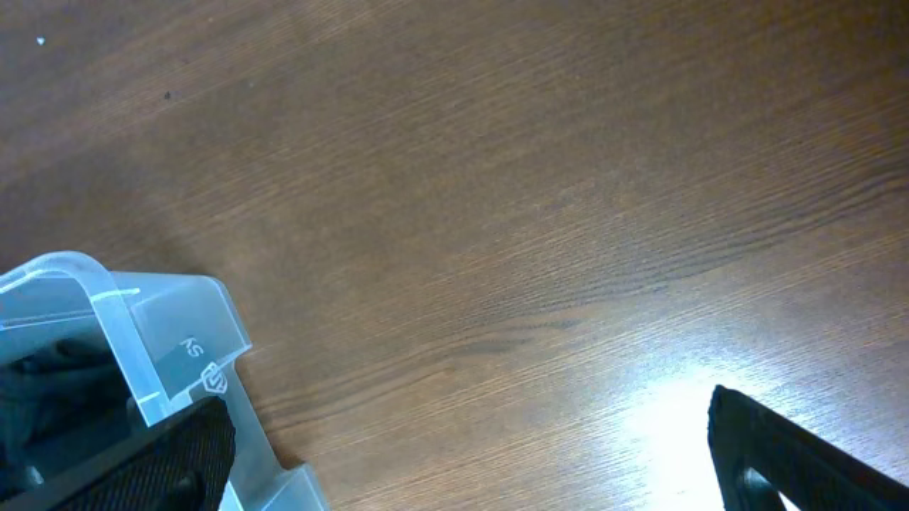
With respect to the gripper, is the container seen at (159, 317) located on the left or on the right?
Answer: Left
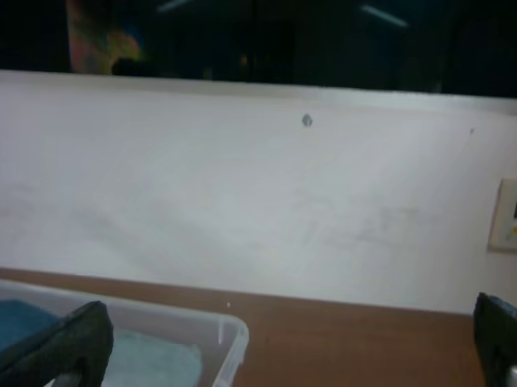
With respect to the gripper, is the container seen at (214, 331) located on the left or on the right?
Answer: Left
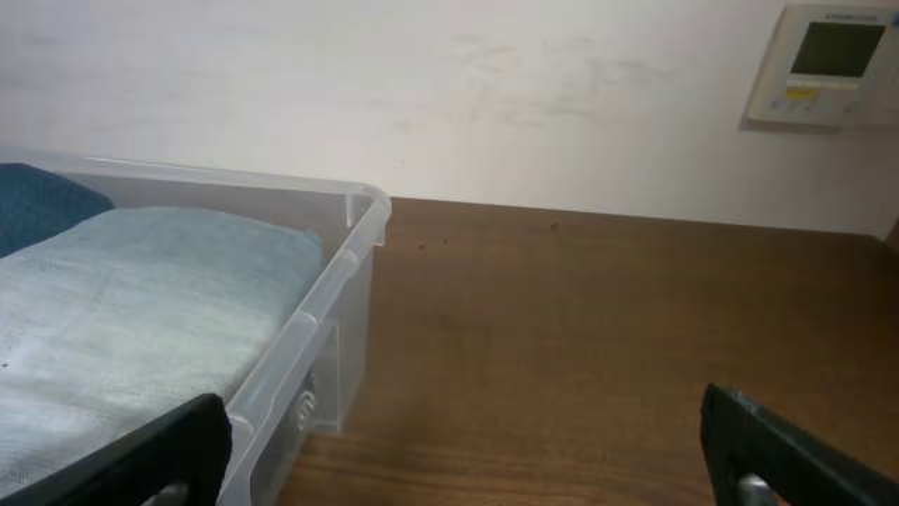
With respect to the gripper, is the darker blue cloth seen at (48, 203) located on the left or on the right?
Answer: Left
